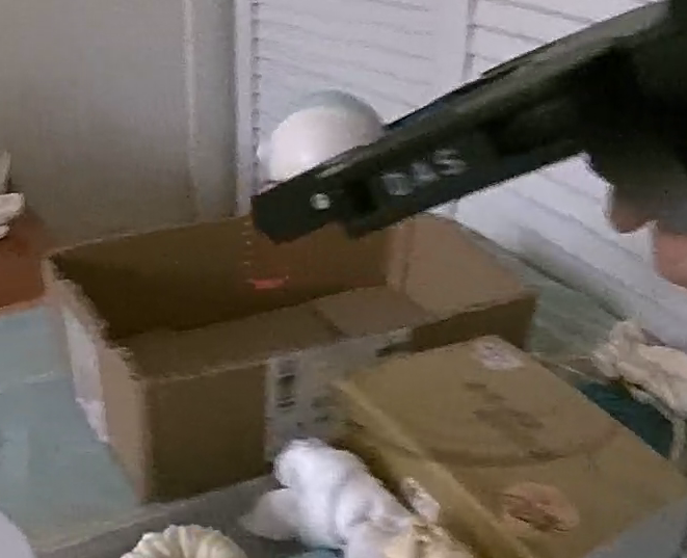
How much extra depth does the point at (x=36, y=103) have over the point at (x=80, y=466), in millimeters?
592

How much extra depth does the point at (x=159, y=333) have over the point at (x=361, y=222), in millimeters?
214

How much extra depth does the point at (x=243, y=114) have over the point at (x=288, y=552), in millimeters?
756

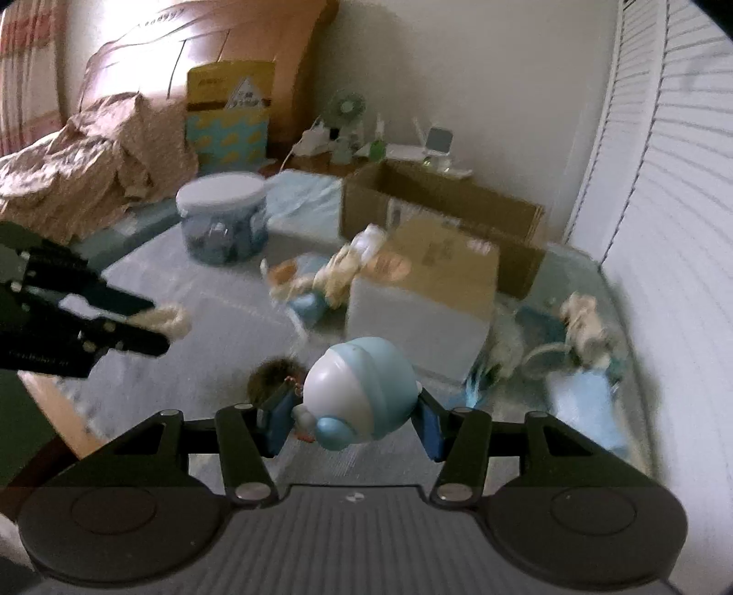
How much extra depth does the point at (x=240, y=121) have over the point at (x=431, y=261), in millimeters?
550

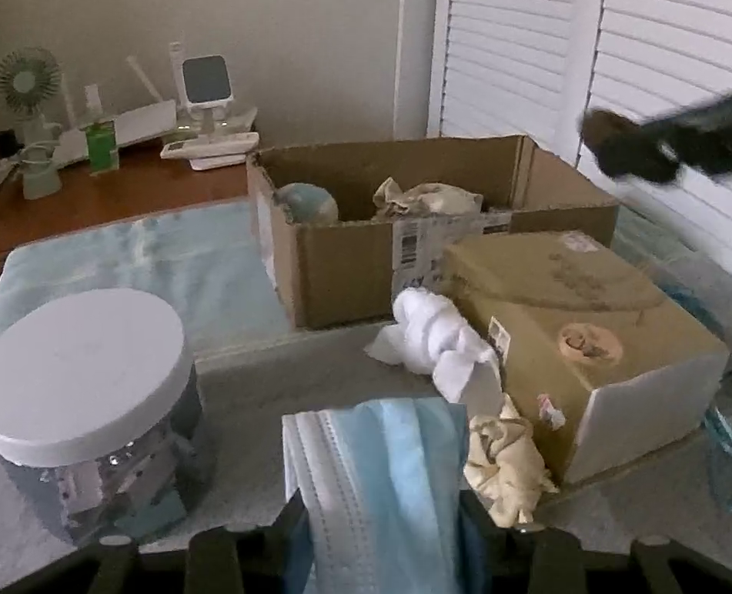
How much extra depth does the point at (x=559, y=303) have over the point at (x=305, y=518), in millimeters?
129

